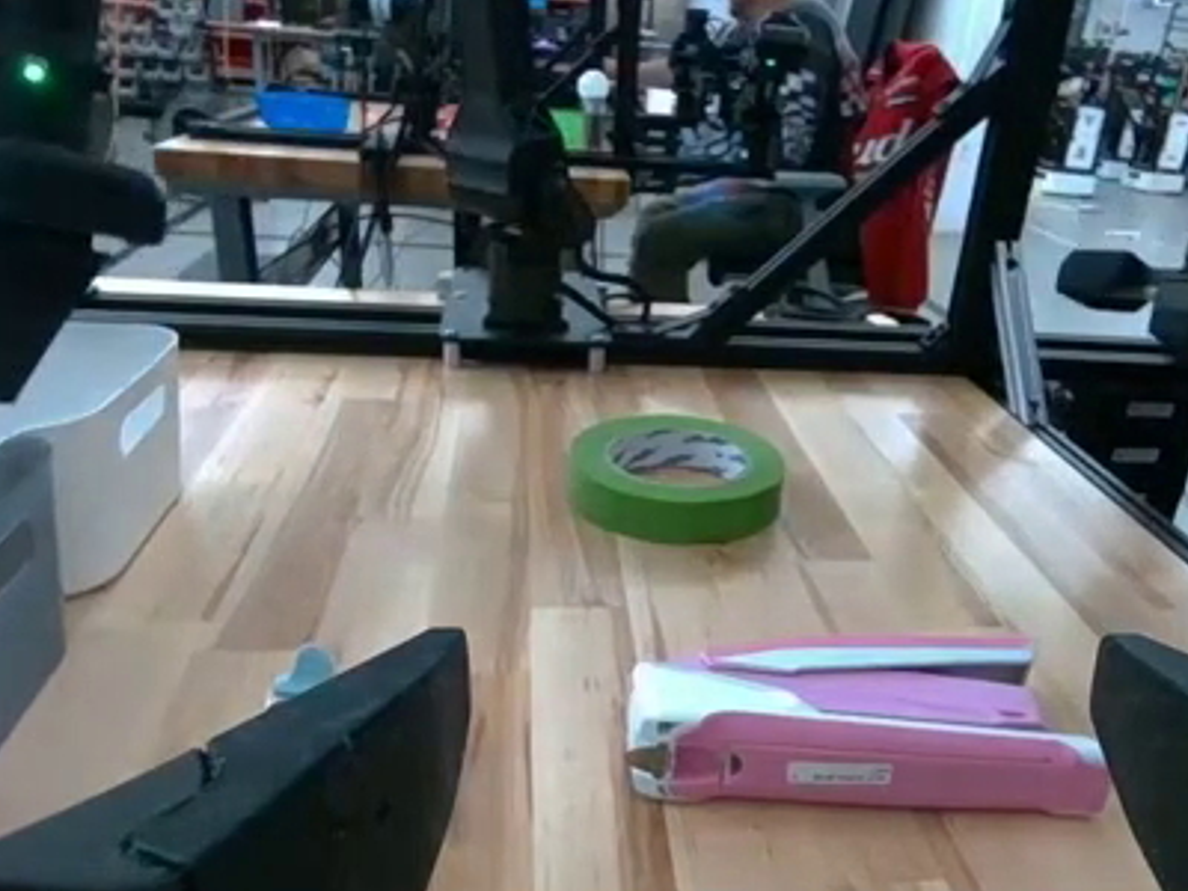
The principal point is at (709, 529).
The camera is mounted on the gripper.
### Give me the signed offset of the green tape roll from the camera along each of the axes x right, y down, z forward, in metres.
-0.041, -0.048, 0.562

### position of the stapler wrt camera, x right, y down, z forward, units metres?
0.046, 0.067, 0.332

